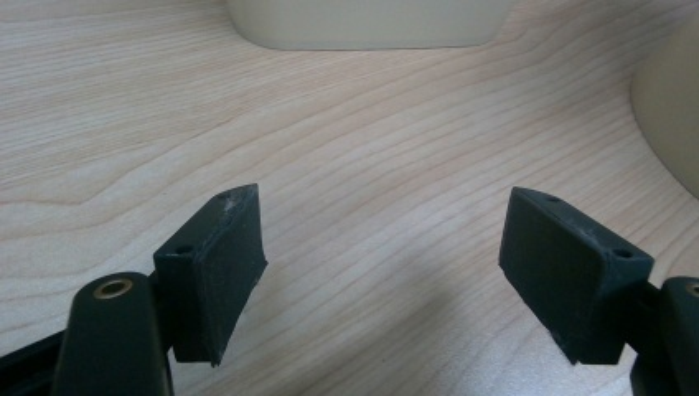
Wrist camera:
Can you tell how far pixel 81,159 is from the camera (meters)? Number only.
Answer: 0.127
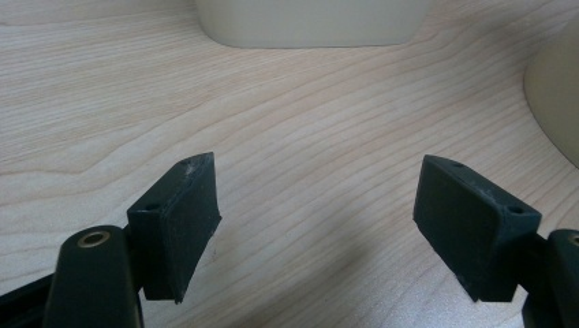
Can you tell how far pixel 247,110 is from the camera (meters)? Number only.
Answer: 0.148
